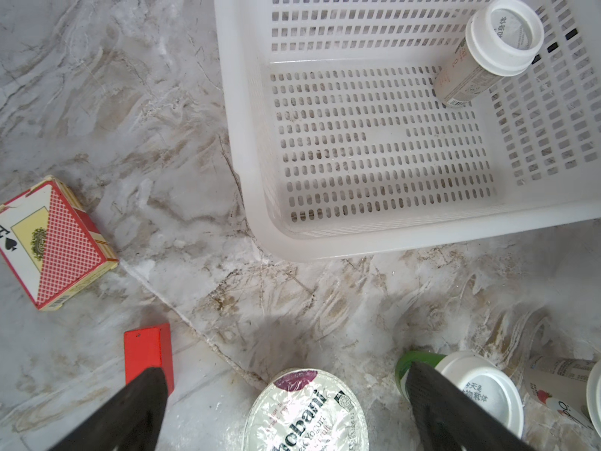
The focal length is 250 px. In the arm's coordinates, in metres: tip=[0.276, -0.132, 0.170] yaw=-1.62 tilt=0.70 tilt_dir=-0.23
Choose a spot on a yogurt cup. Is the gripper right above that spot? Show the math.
Yogurt cup: pixel (305, 415)
Where the gripper would land: (265, 325)
Offset right in the picture ≈ 0.027 m
Offset up in the picture ≈ -0.054 m
Picture right, in the arm's axes = (cos(yaw), sin(yaw)) = (cos(-1.62), sin(-1.62)) = (-0.049, -0.999)
Picture up, in the arm's axes = (-sin(yaw), cos(yaw)) = (0.999, -0.049)
Move = offset right × picture right + offset up × picture up = 0.027 × (-0.049, -0.999) + (-0.054) × (0.999, -0.049) = (-0.055, -0.024) m
Target = tip + move = (0.276, -0.132) + (-0.055, -0.024) = (0.221, -0.156) m
Distance to move = √((-0.055)² + (-0.024)²) = 0.060 m
Lined up (within 0.02 m)? 0.060 ≥ 0.02, so no
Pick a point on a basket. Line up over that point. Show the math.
Basket: pixel (367, 170)
Where the gripper would land: (265, 325)
Offset right in the picture ≈ 0.111 m
Offset up in the picture ≈ 0.154 m
Picture right, in the arm's axes = (cos(yaw), sin(yaw)) = (cos(-1.62), sin(-1.62)) = (-0.049, -0.999)
Picture up, in the arm's axes = (-sin(yaw), cos(yaw)) = (0.999, -0.049)
Move = offset right × picture right + offset up × picture up = 0.111 × (-0.049, -0.999) + 0.154 × (0.999, -0.049) = (0.148, -0.118) m
Target = tip + move = (0.276, -0.132) + (0.148, -0.118) = (0.424, -0.250) m
Distance to move = √(0.148² + (-0.118)²) = 0.189 m
Lined up before moving (within 0.02 m)? 0.189 ≥ 0.02, so no
